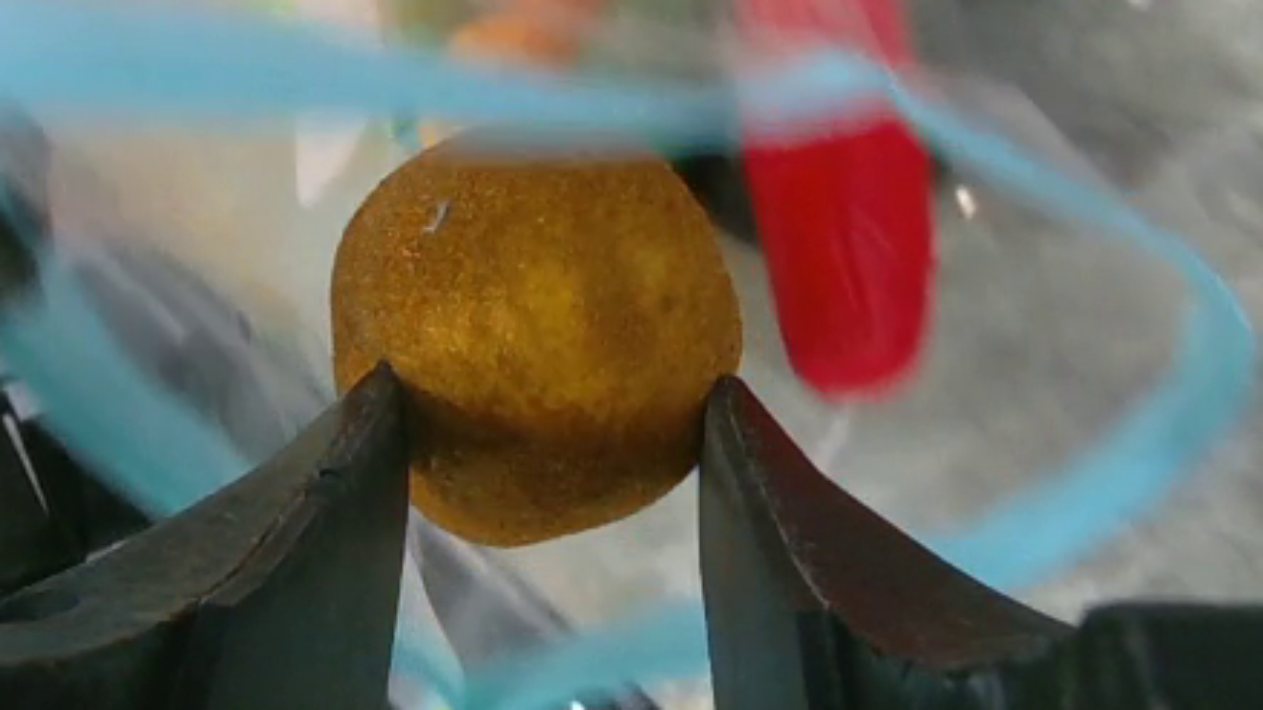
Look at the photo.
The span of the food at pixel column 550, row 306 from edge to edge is 2.0 inches.
